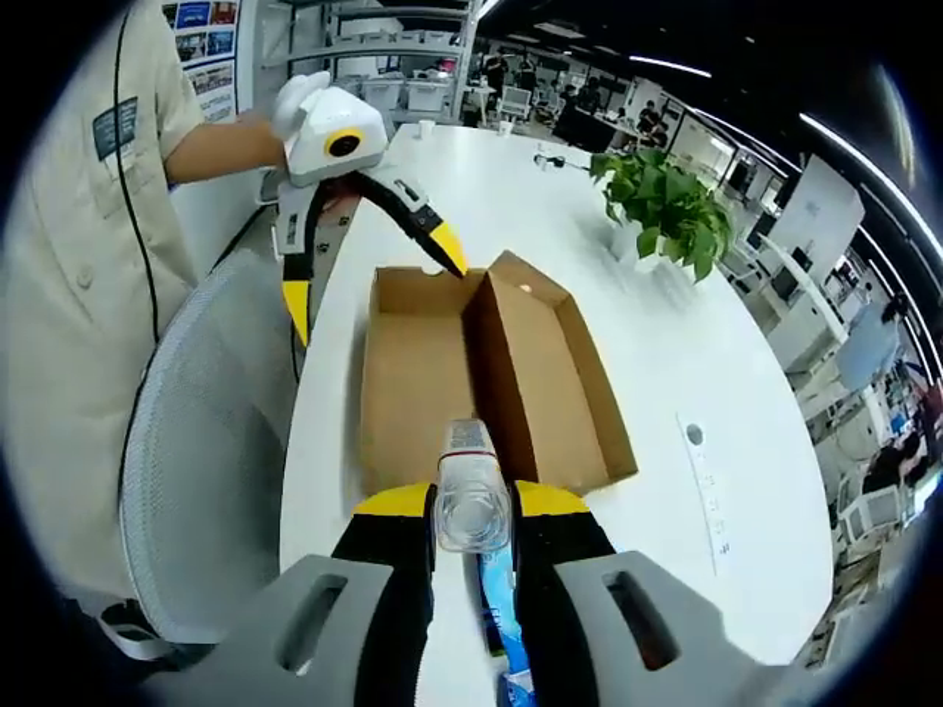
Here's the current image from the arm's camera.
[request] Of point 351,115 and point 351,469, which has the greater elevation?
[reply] point 351,115
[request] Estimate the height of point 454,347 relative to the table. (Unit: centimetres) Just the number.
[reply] 0.0
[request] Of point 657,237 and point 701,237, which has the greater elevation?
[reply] point 701,237
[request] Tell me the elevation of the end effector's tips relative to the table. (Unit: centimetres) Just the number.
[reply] 21.7
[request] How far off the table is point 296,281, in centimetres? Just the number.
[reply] 20.0
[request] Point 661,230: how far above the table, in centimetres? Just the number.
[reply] 14.8
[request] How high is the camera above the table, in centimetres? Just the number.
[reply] 34.9
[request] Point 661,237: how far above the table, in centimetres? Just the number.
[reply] 13.7
